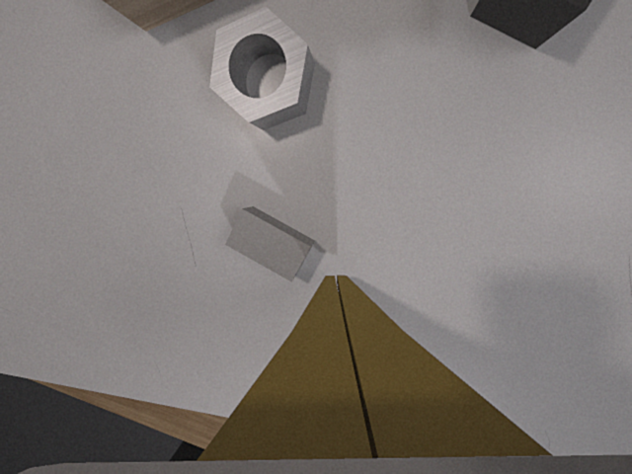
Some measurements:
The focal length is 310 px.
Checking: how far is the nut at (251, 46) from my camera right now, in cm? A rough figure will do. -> 13 centimetres.
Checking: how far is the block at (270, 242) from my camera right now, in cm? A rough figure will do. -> 14 centimetres.
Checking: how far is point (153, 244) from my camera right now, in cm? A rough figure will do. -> 17 centimetres.
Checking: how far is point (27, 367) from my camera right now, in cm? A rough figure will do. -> 20 centimetres.
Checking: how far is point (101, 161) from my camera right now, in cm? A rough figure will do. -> 17 centimetres.
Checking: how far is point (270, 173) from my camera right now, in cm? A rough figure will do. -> 15 centimetres.
